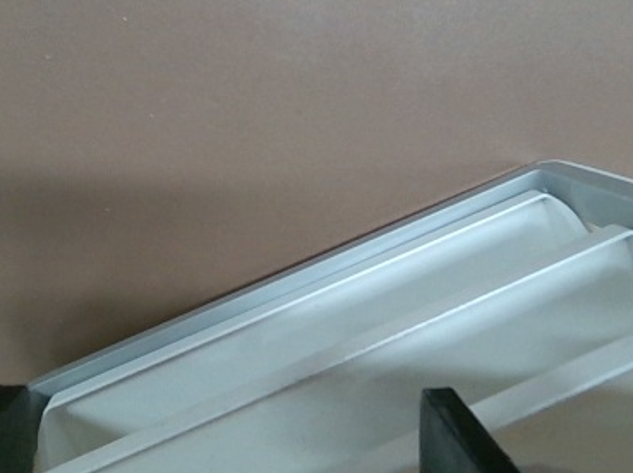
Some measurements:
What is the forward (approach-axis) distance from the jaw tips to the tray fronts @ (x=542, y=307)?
About 0.071 m.

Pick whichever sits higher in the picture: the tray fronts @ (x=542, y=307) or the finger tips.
The tray fronts @ (x=542, y=307).

